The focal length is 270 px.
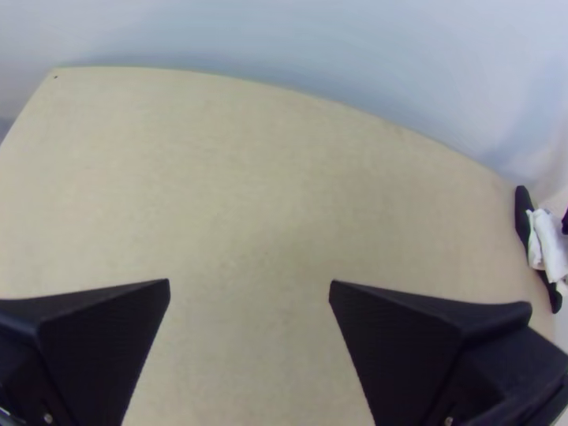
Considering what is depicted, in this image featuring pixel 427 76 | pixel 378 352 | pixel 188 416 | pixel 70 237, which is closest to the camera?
pixel 378 352

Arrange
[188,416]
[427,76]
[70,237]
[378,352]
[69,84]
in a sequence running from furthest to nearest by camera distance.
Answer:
[427,76] > [69,84] > [70,237] > [188,416] > [378,352]

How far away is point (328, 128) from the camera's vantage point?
1.211 feet

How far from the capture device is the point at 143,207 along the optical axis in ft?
0.826

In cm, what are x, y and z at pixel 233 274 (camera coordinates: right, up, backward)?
(-4.8, -5.9, -25.1)

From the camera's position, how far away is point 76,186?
237mm

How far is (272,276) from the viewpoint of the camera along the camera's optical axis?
0.854 ft

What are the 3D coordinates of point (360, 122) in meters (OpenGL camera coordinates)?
(0.121, 0.139, -0.395)

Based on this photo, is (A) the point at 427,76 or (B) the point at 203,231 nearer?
(B) the point at 203,231

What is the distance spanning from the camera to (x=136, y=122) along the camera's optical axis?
291 millimetres

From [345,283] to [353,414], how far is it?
22.6 centimetres

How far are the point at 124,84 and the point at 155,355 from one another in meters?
0.356

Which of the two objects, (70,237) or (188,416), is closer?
(188,416)

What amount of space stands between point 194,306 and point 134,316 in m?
0.169

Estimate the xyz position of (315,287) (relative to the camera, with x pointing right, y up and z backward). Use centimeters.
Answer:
(3.3, -7.5, -26.8)

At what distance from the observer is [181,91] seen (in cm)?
33.0

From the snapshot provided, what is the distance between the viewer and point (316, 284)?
27.0cm

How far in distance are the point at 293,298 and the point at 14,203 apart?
343 millimetres

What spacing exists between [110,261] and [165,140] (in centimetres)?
15.4

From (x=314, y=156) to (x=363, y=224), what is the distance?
0.104 m

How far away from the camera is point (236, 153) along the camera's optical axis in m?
0.308

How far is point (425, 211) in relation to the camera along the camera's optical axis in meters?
0.358

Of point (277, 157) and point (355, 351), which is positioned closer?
point (355, 351)
